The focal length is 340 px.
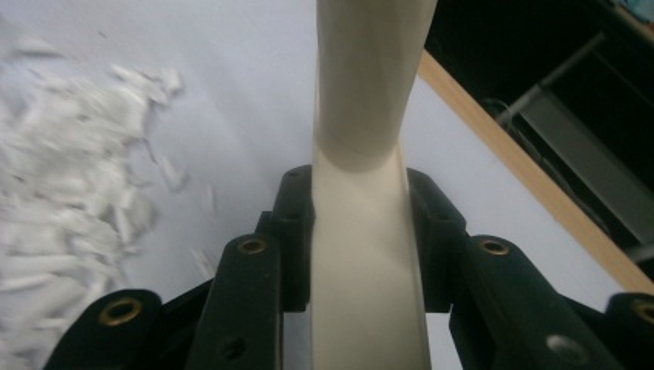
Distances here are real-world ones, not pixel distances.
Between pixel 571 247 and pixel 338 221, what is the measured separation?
32.5 cm

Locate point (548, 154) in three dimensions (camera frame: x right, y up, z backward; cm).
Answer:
(97.0, 13.0, -145.5)

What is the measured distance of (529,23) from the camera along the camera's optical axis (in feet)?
4.456

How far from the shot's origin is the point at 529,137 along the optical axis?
1467mm

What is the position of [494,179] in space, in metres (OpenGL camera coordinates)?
(0.161, 0.005, -0.320)

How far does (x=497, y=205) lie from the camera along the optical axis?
0.985 feet

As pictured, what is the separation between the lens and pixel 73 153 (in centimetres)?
17.4

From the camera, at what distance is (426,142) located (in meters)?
0.307

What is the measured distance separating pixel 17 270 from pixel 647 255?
5.939 ft

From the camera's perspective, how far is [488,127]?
40.1cm

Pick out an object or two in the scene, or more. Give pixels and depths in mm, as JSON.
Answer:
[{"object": "scraps", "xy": [62, 202], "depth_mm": 160}]

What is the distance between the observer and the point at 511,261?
0.220 ft

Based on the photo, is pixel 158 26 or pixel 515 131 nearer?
pixel 158 26

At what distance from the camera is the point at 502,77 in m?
1.476

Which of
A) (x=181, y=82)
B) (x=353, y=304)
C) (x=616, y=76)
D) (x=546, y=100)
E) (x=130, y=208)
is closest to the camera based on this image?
(x=353, y=304)

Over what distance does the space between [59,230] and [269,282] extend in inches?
5.71

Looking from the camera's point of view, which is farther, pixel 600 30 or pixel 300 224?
pixel 600 30

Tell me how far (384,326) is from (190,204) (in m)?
0.144
